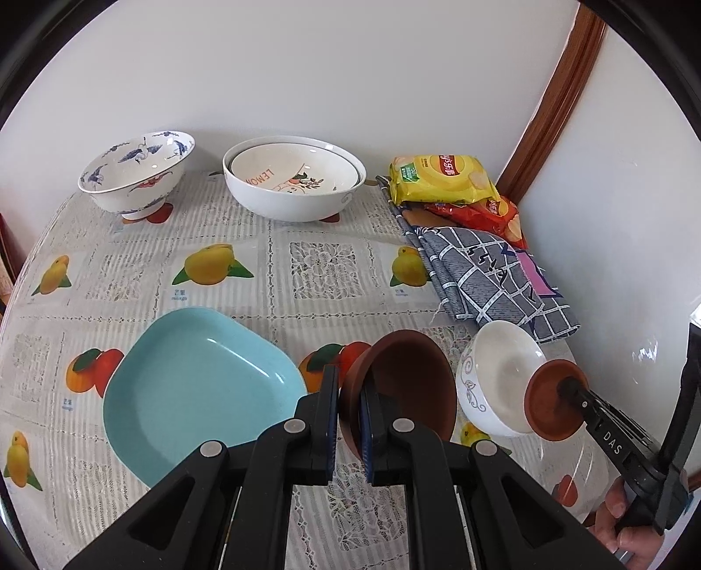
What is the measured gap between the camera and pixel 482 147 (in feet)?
1.558

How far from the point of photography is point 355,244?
0.334 meters

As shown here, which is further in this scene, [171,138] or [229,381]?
[171,138]

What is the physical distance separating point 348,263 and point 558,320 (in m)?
0.339

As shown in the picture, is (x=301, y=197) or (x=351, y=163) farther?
(x=351, y=163)

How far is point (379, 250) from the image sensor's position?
0.339 m

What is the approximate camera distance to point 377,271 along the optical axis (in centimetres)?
32.8

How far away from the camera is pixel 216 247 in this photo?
277 mm

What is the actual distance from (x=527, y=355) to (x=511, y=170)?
1.678ft

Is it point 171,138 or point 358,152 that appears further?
point 358,152

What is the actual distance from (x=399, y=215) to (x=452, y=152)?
0.243 meters

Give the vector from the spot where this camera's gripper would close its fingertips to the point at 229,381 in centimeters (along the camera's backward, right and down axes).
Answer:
(-6.4, -9.3, 2.5)

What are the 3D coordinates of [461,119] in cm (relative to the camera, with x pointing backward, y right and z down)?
(-41.3, 23.2, -37.6)

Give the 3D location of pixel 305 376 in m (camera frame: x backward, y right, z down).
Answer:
(-0.228, -0.036, 0.062)

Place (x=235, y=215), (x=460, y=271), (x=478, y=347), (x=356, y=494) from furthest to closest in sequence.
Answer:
(x=235, y=215)
(x=460, y=271)
(x=478, y=347)
(x=356, y=494)

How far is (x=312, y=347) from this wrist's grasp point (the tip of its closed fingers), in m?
0.120

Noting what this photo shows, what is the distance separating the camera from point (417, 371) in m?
0.130

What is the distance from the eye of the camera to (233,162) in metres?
0.305

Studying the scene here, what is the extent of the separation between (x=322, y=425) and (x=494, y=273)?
356 millimetres

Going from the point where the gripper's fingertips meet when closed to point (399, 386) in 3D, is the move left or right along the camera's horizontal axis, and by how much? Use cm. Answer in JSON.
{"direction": "right", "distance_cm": 2.7}

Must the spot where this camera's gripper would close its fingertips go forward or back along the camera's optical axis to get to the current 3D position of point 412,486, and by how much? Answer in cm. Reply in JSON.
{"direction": "back", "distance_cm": 7.4}

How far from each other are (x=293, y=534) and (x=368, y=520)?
0.060m

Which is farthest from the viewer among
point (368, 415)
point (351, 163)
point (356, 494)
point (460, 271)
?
point (351, 163)

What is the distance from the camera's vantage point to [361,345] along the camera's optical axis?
0.855 feet

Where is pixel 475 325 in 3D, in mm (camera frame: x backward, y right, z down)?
(-314, 163, 25)

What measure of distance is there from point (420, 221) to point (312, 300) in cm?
23.9

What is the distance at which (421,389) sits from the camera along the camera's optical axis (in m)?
0.129
